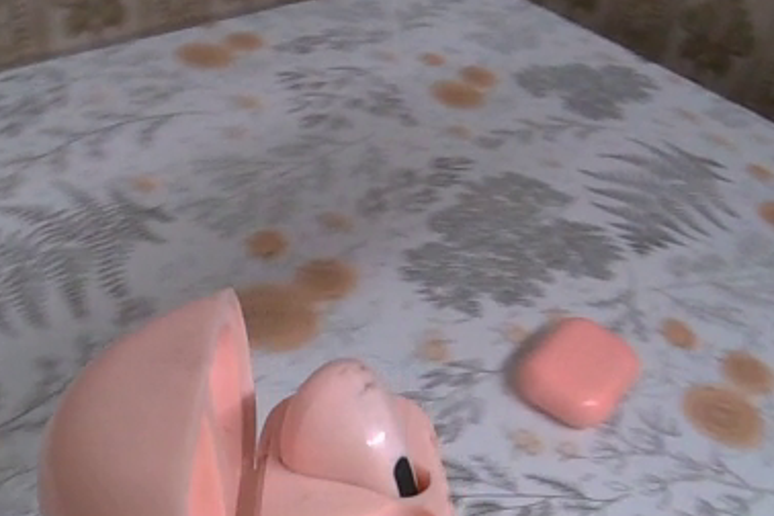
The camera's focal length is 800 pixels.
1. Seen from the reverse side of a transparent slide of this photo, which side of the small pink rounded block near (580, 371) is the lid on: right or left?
Right.
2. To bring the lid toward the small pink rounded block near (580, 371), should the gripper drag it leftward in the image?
No.
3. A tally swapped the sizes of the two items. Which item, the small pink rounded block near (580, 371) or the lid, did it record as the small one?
The small pink rounded block.
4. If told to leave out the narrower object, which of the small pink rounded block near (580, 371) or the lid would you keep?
The small pink rounded block.
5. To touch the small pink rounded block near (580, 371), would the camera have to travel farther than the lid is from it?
Yes.
